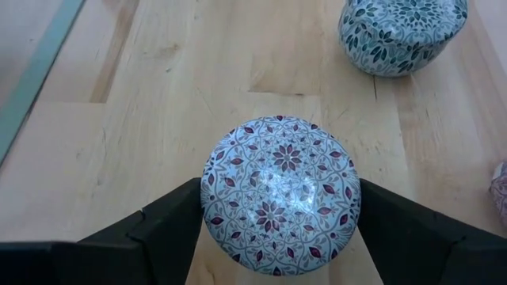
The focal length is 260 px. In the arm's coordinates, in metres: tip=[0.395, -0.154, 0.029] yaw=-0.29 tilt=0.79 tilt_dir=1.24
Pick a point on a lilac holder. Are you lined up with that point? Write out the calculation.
Lilac holder: at (279, 194)
Spot straight below the gripper: (279, 189)
Error right in the image ≈ -0.001 m
Error up in the image ≈ -0.006 m
Image right, in the arm's axes = (cos(yaw), sin(yaw)) = (cos(-0.29), sin(-0.29)) = (0.958, -0.286)
Image up, in the arm's axes = (-sin(yaw), cos(yaw)) = (0.286, 0.958)
Move = error right · image right + error up · image up = -0.001 · (0.958, -0.286) + (-0.006) · (0.286, 0.958) = (-0.003, -0.005) m
Target = tip + move = (0.395, -0.154) + (-0.003, -0.005) = (0.392, -0.159) m
Length of the move = √((-0.003)² + (-0.005)²) = 0.006 m
Lined up (within 0.02 m)? 0.006 < 0.02, so yes
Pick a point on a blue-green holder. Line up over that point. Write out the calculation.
Blue-green holder: at (400, 32)
Spot straight below the gripper: (279, 189)
Error right in the image ≈ 0.062 m
Error up in the image ≈ 0.075 m
Image right, in the arm's axes = (cos(yaw), sin(yaw)) = (cos(-0.29), sin(-0.29)) = (0.958, -0.286)
Image up, in the arm's axes = (-sin(yaw), cos(yaw)) = (0.286, 0.958)
Move = error right · image right + error up · image up = 0.062 · (0.958, -0.286) + 0.075 · (0.286, 0.958) = (0.081, 0.054) m
Target = tip + move = (0.395, -0.154) + (0.081, 0.054) = (0.476, -0.100) m
Length of the move = √(0.081² + 0.054²) = 0.097 m
Lined up already (within 0.02 m)? 0.097 ≥ 0.02, so no
